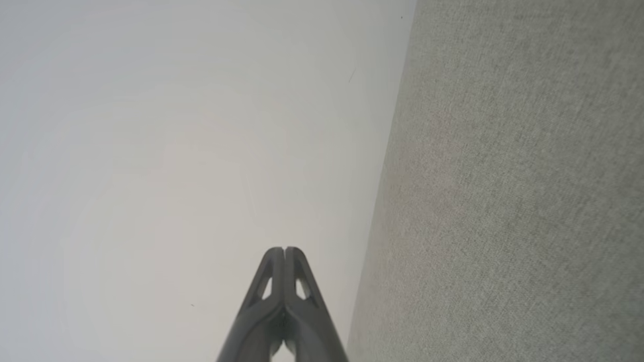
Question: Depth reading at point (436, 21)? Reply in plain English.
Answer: It's about 27.2 cm away.

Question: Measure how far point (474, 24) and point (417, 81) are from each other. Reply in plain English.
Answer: Approximately 8.4 cm.

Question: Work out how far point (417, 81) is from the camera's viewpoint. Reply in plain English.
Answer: It's roughly 30.1 cm from the lens.

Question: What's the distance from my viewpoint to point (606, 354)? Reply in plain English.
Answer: About 12.9 cm.

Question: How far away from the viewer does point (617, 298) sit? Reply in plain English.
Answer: It's about 12.7 cm away.

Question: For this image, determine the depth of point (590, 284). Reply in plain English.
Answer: The depth is 13.7 cm.

